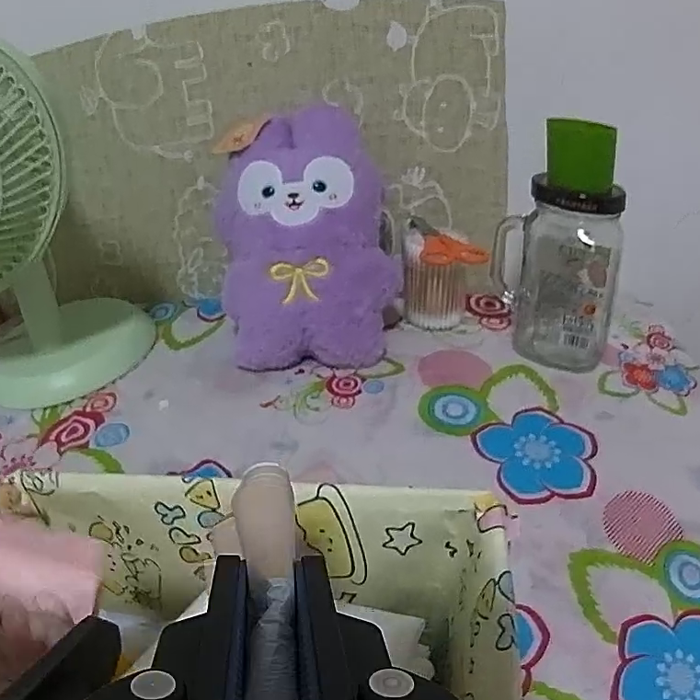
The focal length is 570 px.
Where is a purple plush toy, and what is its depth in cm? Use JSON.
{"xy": [309, 276], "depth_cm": 39.9}
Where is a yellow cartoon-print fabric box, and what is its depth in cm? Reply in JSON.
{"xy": [427, 555], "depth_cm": 19.7}
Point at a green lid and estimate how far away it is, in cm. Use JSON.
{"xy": [580, 147], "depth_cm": 30.0}
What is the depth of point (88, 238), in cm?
54.7
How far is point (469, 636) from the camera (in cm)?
15.9
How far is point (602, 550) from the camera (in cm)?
26.2
